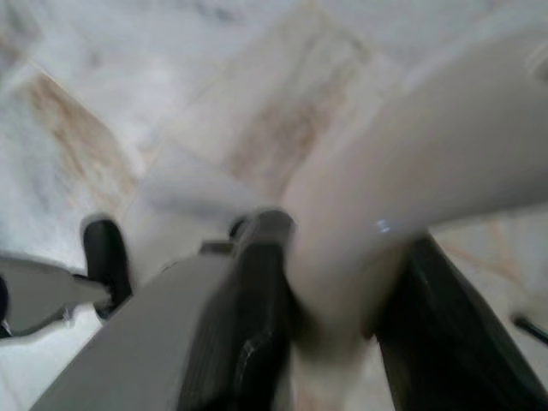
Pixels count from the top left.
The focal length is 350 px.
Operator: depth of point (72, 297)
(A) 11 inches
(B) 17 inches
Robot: B
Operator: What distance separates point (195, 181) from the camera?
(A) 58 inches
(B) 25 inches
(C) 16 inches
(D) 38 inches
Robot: B
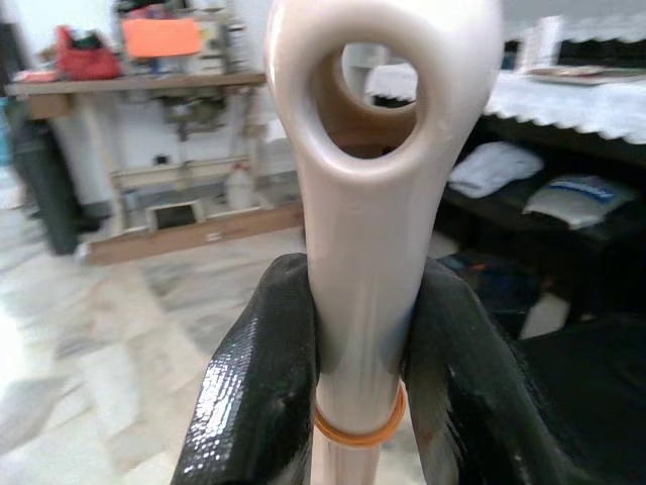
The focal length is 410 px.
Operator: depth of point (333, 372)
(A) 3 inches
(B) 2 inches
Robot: A
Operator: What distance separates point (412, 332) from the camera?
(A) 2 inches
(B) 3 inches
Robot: B
